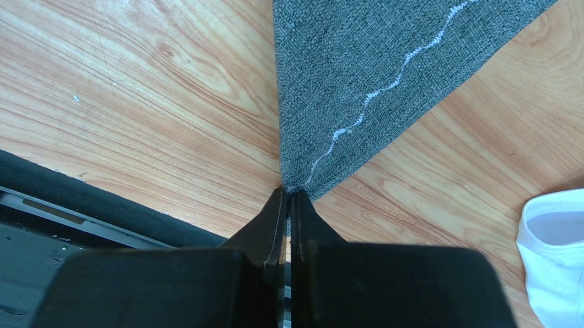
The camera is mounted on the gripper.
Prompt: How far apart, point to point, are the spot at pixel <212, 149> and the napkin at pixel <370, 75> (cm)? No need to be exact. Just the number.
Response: 8

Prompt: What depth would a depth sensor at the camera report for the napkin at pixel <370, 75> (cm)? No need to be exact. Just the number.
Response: 12

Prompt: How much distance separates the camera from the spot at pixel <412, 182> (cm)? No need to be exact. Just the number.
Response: 16

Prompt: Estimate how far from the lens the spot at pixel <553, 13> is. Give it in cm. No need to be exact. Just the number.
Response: 12

